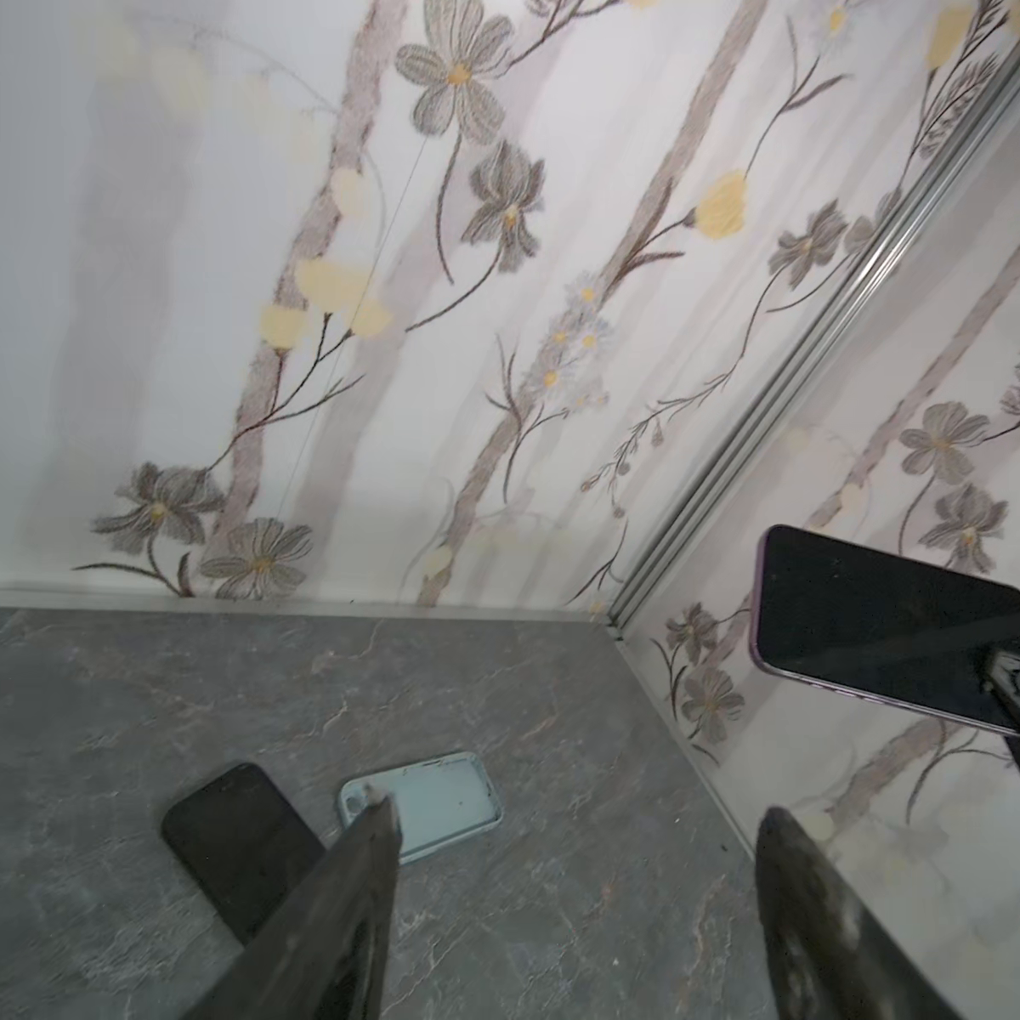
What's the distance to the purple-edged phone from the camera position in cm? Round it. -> 27
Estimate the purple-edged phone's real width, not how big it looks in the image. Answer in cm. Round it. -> 7
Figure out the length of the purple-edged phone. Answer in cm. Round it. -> 12
